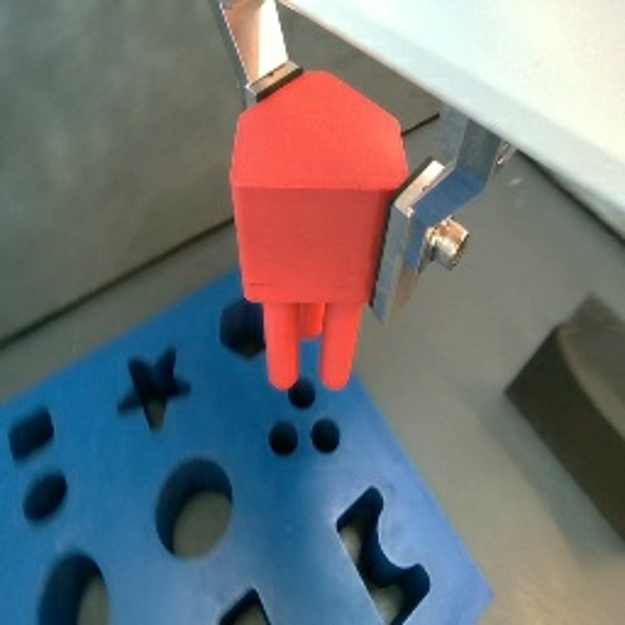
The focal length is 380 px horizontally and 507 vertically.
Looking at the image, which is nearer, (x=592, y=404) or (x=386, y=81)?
(x=592, y=404)

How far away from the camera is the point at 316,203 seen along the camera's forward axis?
0.12 meters

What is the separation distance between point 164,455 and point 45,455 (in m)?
0.07

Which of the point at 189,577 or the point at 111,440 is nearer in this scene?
the point at 189,577

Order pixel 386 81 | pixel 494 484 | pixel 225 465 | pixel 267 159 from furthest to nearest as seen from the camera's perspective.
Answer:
pixel 386 81, pixel 494 484, pixel 225 465, pixel 267 159

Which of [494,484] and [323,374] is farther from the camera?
[494,484]

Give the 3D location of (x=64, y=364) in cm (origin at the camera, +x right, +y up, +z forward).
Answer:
(-19.0, -3.0, 30.0)

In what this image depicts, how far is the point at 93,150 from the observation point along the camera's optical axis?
31.9 centimetres

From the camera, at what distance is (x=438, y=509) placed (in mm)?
223

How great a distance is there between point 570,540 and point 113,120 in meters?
0.43

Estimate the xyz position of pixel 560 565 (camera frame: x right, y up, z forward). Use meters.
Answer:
(0.176, -0.129, 0.261)

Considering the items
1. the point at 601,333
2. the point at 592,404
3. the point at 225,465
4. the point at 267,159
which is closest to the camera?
the point at 267,159

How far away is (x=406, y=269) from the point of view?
0.412ft

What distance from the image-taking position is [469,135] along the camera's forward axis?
92 millimetres

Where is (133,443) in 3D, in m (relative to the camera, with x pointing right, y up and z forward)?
(-0.103, -0.057, 0.227)

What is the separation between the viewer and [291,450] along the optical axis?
0.26 m

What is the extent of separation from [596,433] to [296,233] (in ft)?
0.85

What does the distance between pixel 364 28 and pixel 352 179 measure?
3.9 centimetres

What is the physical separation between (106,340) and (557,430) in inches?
14.18

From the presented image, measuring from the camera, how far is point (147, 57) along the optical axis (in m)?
0.33

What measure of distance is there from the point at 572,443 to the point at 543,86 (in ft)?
0.94

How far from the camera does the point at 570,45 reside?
2.38 inches

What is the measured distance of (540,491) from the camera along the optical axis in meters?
0.28
